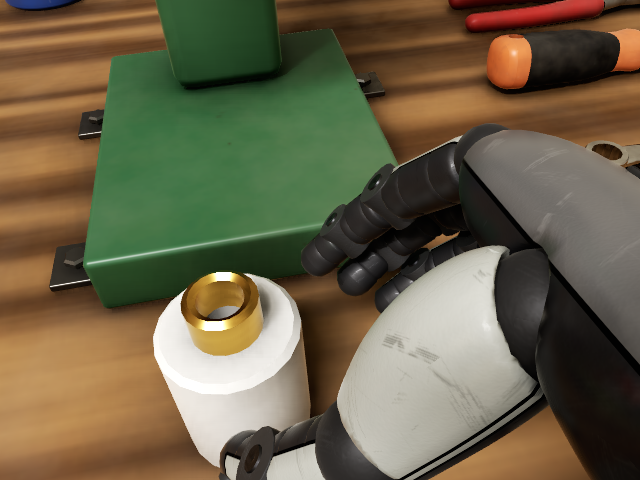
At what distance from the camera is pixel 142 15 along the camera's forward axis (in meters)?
0.459

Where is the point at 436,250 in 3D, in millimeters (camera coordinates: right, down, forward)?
(35, 3, 171)

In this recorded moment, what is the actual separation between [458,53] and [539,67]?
7.1cm

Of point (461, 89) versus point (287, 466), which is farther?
point (461, 89)

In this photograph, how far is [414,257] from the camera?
179mm

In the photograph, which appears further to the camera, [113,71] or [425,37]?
[425,37]

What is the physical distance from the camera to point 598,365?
0.060 meters

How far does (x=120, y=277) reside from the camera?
0.229 metres

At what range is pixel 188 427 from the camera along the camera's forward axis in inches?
7.09

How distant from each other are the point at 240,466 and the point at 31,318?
16.3 centimetres

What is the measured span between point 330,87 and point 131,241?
5.56 inches

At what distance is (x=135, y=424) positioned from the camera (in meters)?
0.205

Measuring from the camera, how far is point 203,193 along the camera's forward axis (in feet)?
0.816

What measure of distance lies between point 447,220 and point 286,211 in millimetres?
97

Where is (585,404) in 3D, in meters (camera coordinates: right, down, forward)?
(0.028, 0.018, 0.060)

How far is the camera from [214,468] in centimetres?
19.2

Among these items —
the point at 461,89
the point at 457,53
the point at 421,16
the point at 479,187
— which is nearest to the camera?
the point at 479,187

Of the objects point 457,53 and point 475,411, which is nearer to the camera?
point 475,411

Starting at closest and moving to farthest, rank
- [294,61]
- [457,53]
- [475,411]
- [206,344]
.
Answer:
[475,411] < [206,344] < [294,61] < [457,53]

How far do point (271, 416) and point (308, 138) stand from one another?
147mm

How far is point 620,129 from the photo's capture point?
1.047 feet

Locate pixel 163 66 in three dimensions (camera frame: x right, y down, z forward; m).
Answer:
(-0.092, -0.102, 0.333)

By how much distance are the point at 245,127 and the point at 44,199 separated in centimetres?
11.4
